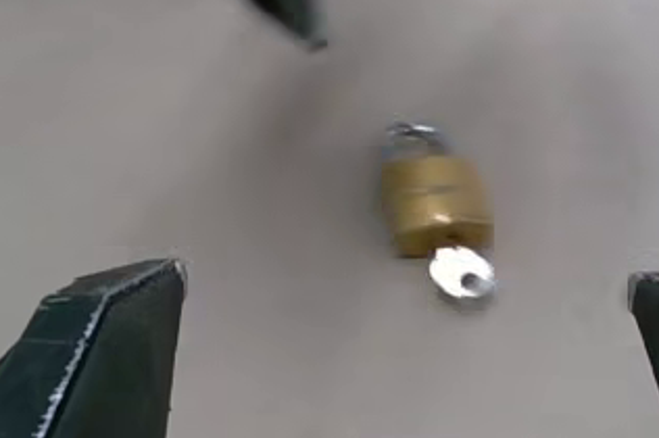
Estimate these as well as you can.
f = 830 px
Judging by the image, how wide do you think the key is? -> Approximately 0.5 inches.
